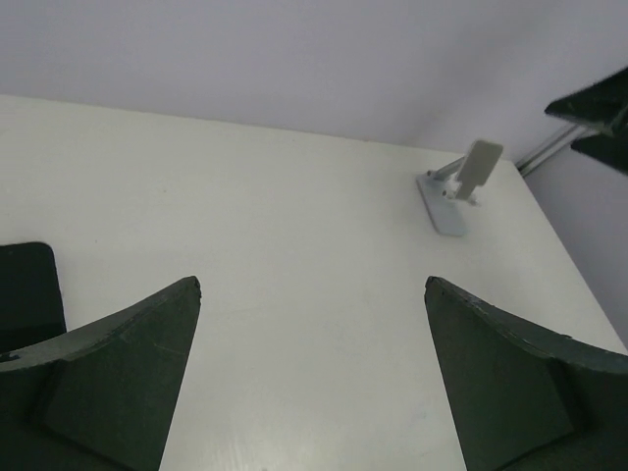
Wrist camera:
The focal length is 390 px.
From the camera, how far is the spot at (569, 130)? Answer in a sentence.
The range from the camera to the spot at (569, 130) is 75.8 cm.
From the camera, how far is the spot at (12, 125)? Answer in a sentence.
The range from the camera to the spot at (12, 125) is 36.8 cm.
From the camera, how far is the spot at (215, 316)? Answer in a sentence.
The range from the camera to the spot at (215, 316) is 36.6 cm.
From the camera, how far is the spot at (575, 241)? Answer in a sentence.
The range from the camera to the spot at (575, 241) is 76.8 cm.
From the camera, how far is the spot at (330, 30)? Answer in a sentence.
The range from the camera to the spot at (330, 30) is 42.3 cm.
From the camera, how far is the spot at (281, 108)? Answer in a sentence.
The range from the camera to the spot at (281, 108) is 50.5 cm.
how far between the spot at (38, 175) and the spot at (215, 316)
Answer in a sentence.
A string stretched from the spot at (38, 175) to the spot at (215, 316) would measure 21.1 cm.
How far into the scene is the spot at (38, 175), counting from the camera? Answer in a sentence.
From the viewpoint of this photo, the spot at (38, 175) is 35.6 cm away.
